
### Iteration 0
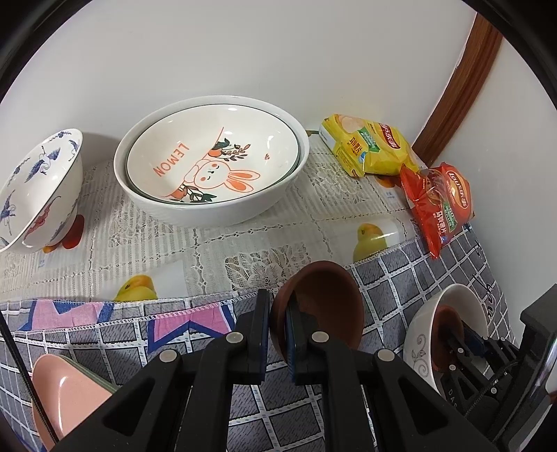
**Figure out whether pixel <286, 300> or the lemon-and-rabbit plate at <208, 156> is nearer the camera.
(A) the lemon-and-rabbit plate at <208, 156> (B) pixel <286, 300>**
(B)

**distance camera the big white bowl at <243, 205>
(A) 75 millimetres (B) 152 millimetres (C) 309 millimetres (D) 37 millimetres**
(B)

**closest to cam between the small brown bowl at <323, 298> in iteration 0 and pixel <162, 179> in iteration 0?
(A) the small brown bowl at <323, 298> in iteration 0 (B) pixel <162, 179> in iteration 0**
(A)

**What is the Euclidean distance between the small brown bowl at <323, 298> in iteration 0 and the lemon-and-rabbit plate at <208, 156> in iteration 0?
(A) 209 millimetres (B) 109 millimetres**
(A)


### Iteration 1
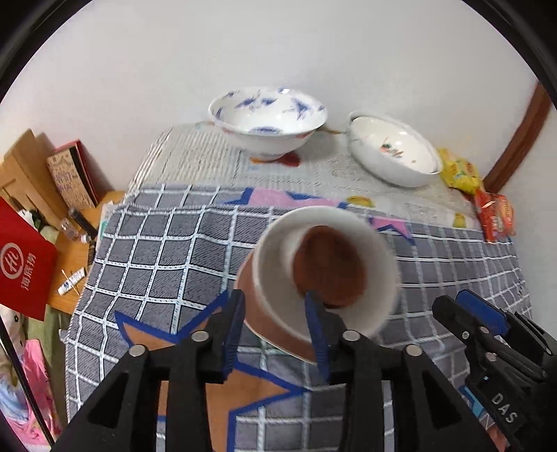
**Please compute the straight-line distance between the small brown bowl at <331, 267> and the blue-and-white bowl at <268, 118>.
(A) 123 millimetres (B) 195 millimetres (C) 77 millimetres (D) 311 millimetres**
(D)

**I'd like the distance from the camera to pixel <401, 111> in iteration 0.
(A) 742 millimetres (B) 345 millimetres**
(B)

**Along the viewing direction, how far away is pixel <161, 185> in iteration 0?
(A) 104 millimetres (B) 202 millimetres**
(B)

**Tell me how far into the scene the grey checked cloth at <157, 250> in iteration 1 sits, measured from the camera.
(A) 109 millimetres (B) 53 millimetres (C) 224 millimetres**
(C)

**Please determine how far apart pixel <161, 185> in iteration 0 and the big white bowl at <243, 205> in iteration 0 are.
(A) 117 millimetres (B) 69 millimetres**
(A)

